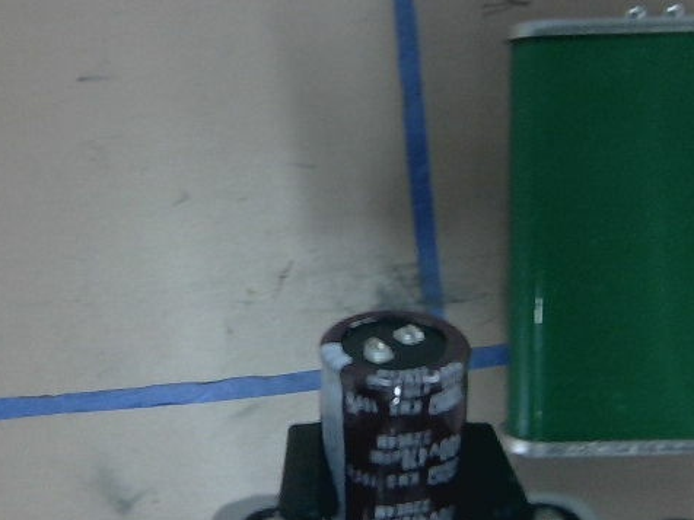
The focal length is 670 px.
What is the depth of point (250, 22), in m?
0.316
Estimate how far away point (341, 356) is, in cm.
14.1
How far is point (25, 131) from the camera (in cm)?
32.3
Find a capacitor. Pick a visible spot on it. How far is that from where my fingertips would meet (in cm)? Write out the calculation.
Where the fingertips would meet: at (388, 465), depth ≈ 16.0 cm
Capacitor: at (392, 395), depth ≈ 13.6 cm
Ahead = object depth - fingertip depth = 13.6 - 16.0 = -2.4 cm
Right of the fingertips ≈ -0.1 cm
Down from the fingertips ≈ -2.3 cm
Total distance = √(ahead² + right² + down²) = √((-2.4)² + (-0.1)² + (-2.3)²) = 3.3 cm
